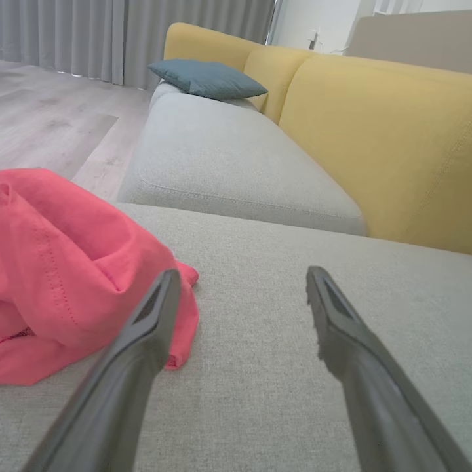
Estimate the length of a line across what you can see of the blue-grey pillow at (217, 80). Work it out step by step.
Physical size ~ 65.8 cm
Opposite edges: (148, 65), (266, 91)
Size in pixels = sqrt((266 - 148)**2 + (91 - 65)**2) = 121 px
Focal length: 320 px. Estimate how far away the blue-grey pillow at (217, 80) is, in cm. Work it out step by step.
Distance from the camera = focal length * physical size / size in pixels = 320 * 65.8 / 121 = 174.0 cm
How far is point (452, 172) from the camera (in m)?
0.642
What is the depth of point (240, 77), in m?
1.691
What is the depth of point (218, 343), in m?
0.267
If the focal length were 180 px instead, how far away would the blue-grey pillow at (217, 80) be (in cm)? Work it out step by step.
Distance from the camera = focal length * physical size / size in pixels = 180 * 65.8 / 121 = 97.9 cm
